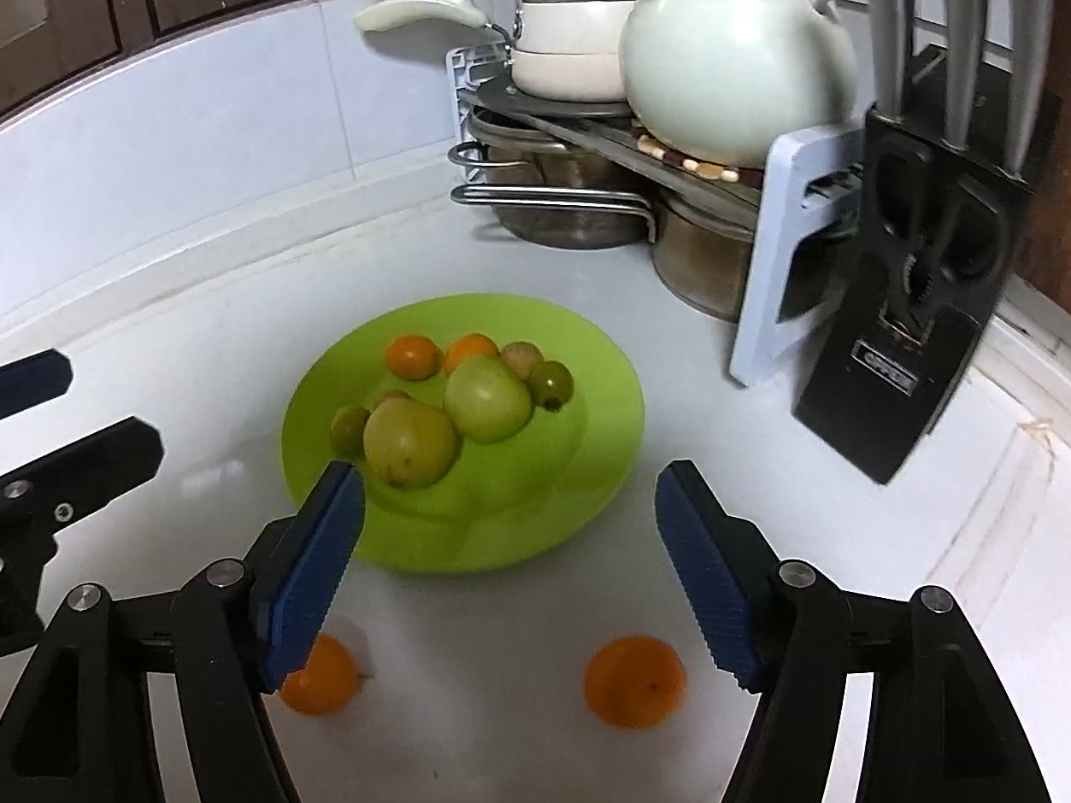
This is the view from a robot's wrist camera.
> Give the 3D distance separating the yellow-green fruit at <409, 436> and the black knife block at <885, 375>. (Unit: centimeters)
About 25.4 centimeters apart.
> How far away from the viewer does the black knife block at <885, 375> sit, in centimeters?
22.9 centimeters, roughly.
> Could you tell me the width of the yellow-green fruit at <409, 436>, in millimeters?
Approximately 50 millimeters.
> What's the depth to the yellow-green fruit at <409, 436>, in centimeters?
Close to 25.8 centimeters.
